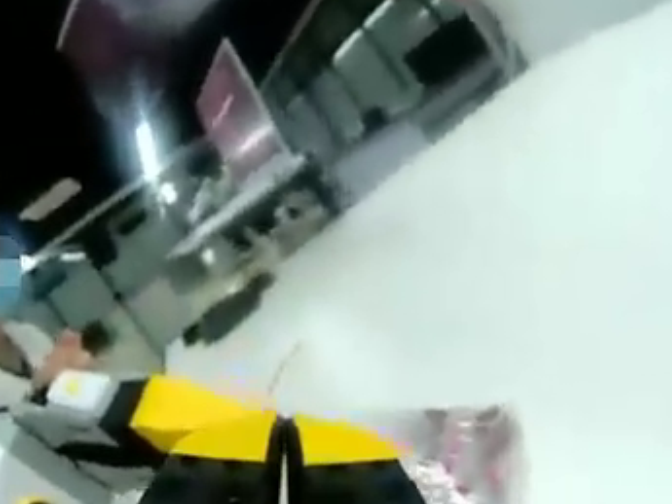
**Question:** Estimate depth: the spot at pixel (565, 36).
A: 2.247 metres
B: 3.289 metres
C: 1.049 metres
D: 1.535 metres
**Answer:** A

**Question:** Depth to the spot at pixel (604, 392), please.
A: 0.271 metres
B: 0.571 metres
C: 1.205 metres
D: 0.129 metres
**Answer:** D

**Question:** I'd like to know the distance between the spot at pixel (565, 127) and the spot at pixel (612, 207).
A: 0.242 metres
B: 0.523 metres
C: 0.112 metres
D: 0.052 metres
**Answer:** A

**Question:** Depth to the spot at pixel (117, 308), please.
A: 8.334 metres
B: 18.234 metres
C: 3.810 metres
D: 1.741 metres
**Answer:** C

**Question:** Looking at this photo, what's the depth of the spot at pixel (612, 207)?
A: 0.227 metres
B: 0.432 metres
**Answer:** A

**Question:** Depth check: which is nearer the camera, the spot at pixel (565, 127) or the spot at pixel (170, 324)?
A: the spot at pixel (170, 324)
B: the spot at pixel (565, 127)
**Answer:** B

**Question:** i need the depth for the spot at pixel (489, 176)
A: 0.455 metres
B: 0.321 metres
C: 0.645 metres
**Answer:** A

